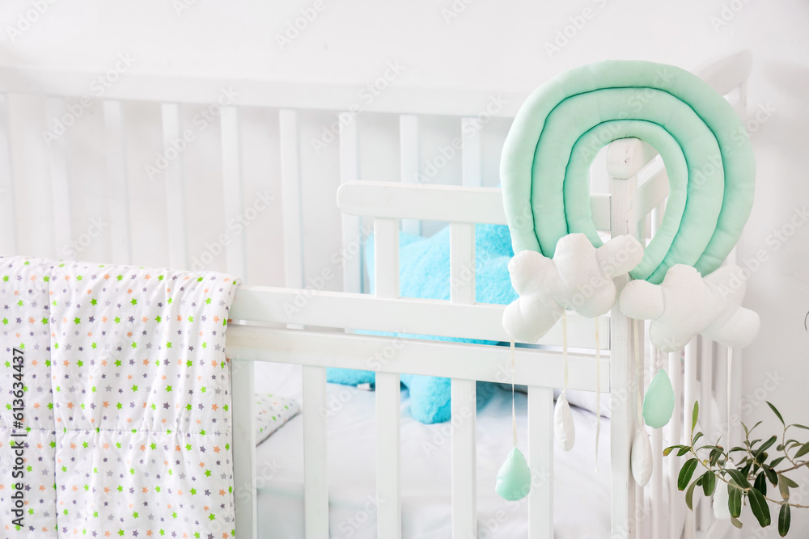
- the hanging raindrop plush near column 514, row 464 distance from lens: 1.88 meters
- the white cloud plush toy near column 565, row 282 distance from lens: 1.73 meters
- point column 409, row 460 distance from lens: 2.36 meters
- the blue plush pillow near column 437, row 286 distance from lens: 2.66 meters
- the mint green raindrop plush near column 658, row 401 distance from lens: 1.82 meters
